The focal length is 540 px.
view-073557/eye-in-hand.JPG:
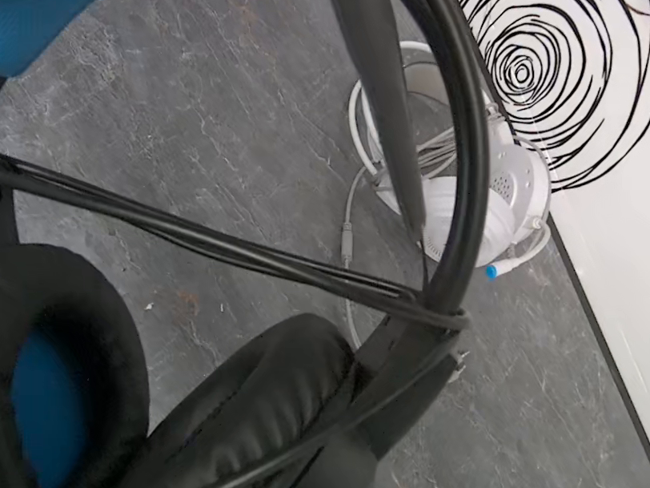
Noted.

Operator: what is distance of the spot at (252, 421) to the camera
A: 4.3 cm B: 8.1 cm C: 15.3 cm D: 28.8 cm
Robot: C
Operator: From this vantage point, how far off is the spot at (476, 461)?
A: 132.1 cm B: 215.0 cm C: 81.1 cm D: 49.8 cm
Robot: D
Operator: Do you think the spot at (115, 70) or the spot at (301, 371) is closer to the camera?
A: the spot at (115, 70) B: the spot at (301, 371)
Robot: B
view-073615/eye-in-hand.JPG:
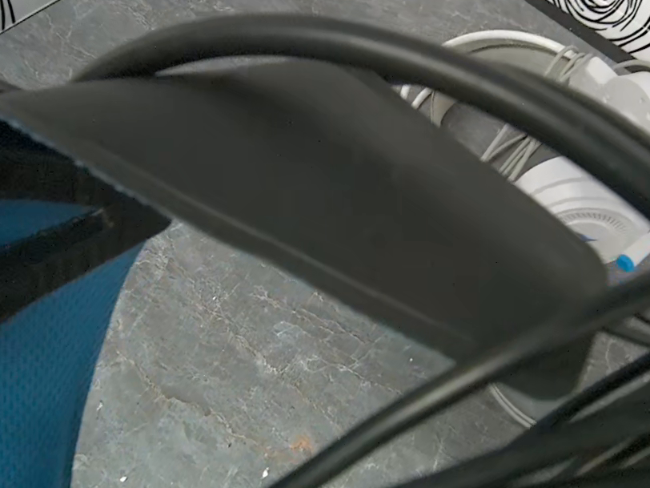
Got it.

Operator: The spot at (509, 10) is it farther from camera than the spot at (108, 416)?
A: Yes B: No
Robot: A
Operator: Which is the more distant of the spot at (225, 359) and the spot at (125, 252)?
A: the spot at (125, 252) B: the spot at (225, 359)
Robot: B
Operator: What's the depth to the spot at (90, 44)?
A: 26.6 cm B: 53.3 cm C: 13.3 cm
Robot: B
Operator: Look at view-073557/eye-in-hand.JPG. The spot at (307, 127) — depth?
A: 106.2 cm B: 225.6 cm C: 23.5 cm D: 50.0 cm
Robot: D
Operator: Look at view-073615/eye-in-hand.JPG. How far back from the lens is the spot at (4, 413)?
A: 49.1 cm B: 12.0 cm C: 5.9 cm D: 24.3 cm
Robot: B
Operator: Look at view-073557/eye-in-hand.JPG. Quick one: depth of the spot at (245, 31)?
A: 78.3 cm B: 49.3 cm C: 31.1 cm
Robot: B
